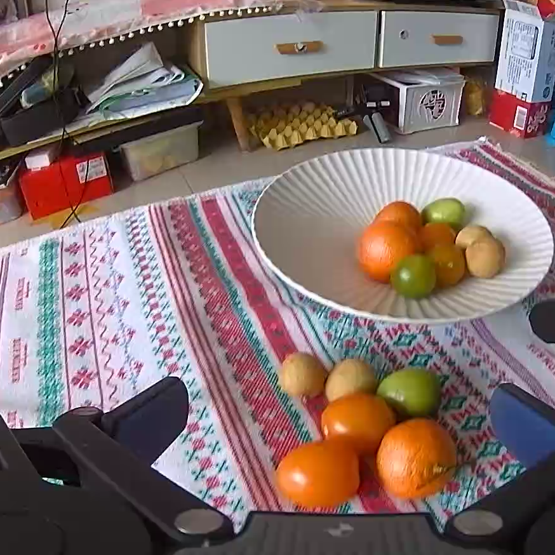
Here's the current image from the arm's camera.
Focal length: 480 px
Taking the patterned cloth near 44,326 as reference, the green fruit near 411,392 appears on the right side in the photo.
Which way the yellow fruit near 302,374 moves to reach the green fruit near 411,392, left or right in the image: right.
